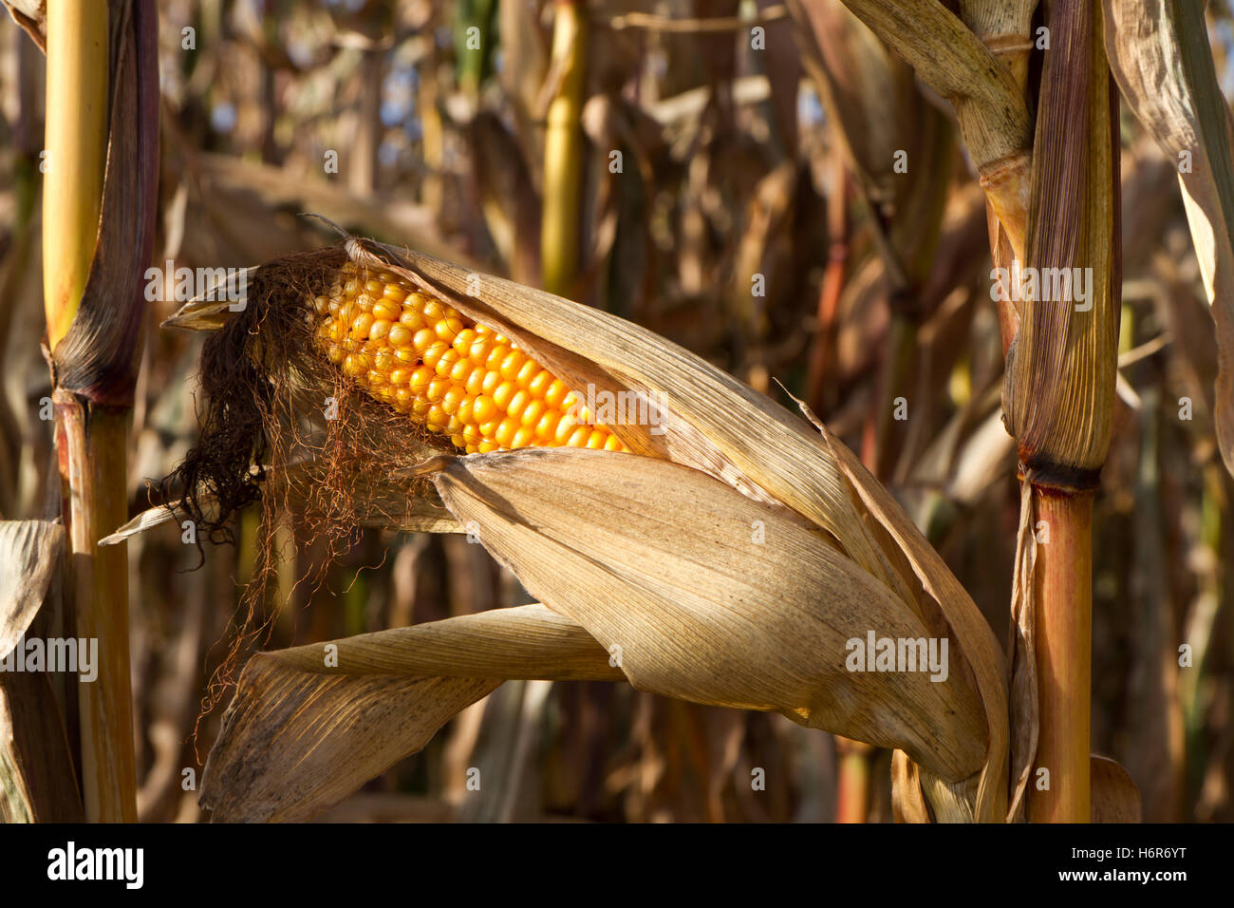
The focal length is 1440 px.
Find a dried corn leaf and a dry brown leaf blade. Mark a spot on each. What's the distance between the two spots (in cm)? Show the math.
Dried corn leaf: at (679, 394), depth ≈ 39.8 cm
Dry brown leaf blade: at (371, 706), depth ≈ 42.6 cm
Difference in the image plane ≈ 12.7 cm
Depth difference = 42.6 - 39.8 = 2.8 cm
Distance = sqrt(difference in the image plane^2 + depth difference^2) = sqrt(12.7^2 + 2.8^2) = 13.0 cm
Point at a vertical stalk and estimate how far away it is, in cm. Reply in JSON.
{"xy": [99, 600], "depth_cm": 42.0}
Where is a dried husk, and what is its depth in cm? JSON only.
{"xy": [675, 559], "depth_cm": 38.5}
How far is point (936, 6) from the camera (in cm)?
37.9
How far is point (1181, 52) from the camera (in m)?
0.381
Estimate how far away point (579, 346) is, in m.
0.401
